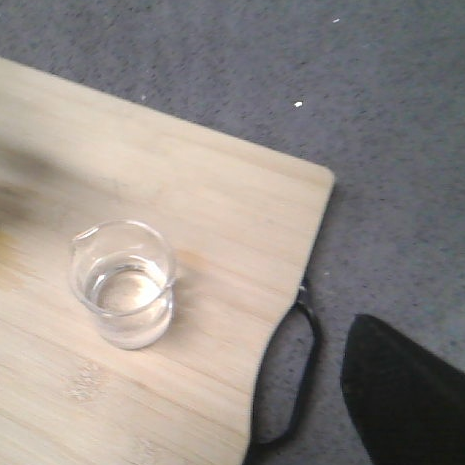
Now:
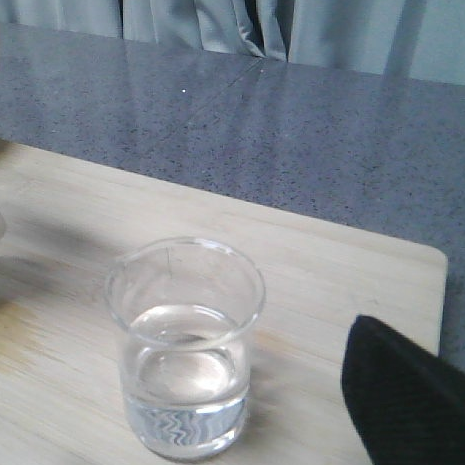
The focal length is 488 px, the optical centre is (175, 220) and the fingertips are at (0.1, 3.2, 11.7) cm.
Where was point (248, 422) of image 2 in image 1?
[172, 320]
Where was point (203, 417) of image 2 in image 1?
[142, 321]
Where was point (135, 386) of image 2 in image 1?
[95, 309]
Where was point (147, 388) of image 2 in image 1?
[103, 309]
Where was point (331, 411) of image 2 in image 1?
[226, 310]
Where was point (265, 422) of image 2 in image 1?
[183, 320]
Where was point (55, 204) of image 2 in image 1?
[16, 126]
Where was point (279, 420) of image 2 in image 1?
[192, 318]
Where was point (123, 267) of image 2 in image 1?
[78, 243]
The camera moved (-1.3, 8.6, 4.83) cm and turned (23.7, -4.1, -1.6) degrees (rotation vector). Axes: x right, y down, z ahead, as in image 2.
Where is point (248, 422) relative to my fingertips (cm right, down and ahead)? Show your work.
Same point in image 1: (172, 320)
Lens distortion: small
With the camera's turn undone = (172, 320) rotated by (-23.7, 4.1, 1.6) degrees = (204, 566)
Parallax in y = 566 - 422 = 144 px
Pixels from centre = 566 - 220 = 346 px
Depth = (focal length * move down - pixels from centre * move ahead) / parallax = (488 * 8.6 - 346 * 4.83) / 144 = (4196.8 - 1671.18) / 144 = 2525.62 / 144 = 17.5 cm
Right of the camera = (x - centre x) * depth / focal length = (248 - 175) * 17.5 / 488 = 2.6 cm
Down from the camera = (y - centre y) * depth / focal length = (422 - 220) * 17.5 / 488 = 7.2 cm
Offset = (right, down, depth) - fingertips = (2.6, 7.2, 17.5) - (0.1, 3.2, 11.7) = (2.5, 4.0, 5.8) cm
Is that point where the fingertips would close? no
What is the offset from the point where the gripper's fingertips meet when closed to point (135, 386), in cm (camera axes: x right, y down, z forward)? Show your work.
Same point in image 1: (95, 309)
Lens distortion: small
With the camera's turn undone = (95, 309) rotated by (-23.7, 4.1, 1.6) degrees = (114, 545)
Parallax in y = 545 - 386 = 159 px
Pixels from centre = 545 - 220 = 325 px
Depth = (focal length * move down - pixels from centre * move ahead) / parallax = (488 * 8.6 - 325 * 4.83) / 159 = (4196.8 - 1569.75) / 159 = 2627.05 / 159 = 16.5 cm
Right of the camera = (x - centre x) * depth / focal length = (135 - 175) * 16.5 / 488 = -1.4 cm
Down from the camera = (y - centre y) * depth / focal length = (386 - 220) * 16.5 / 488 = 5.6 cm
Offset = (right, down, depth) - fingertips = (-1.4, 5.6, 16.5) - (0.1, 3.2, 11.7) = (-1.5, 2.4, 4.8) cm
Is that point where the fingertips would close? no
